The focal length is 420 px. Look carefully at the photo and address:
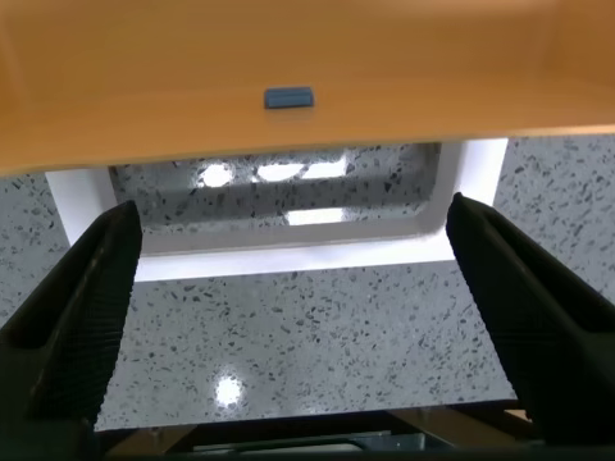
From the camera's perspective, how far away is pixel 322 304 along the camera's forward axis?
0.662 feet

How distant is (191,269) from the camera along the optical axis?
0.489 ft

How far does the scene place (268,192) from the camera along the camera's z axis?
6.72 inches

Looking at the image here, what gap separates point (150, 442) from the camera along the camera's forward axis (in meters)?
0.317

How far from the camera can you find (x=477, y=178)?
14.6 cm

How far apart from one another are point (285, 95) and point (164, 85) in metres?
0.051

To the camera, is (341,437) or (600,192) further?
(341,437)

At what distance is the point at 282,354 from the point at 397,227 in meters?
0.094

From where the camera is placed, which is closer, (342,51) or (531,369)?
(531,369)

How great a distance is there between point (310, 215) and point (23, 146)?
0.109 metres

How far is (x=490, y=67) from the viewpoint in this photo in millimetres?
160

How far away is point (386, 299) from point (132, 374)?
136 mm

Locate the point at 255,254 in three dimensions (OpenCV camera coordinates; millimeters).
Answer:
(-19, 9, 150)

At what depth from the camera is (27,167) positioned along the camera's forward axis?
87mm

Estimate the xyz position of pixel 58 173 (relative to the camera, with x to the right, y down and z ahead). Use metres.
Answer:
(-0.078, -0.018, 0.121)

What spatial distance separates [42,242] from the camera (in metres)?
0.167

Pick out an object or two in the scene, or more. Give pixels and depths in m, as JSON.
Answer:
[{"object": "handle", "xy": [282, 250], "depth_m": 0.150}]

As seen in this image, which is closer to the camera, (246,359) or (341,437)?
(246,359)
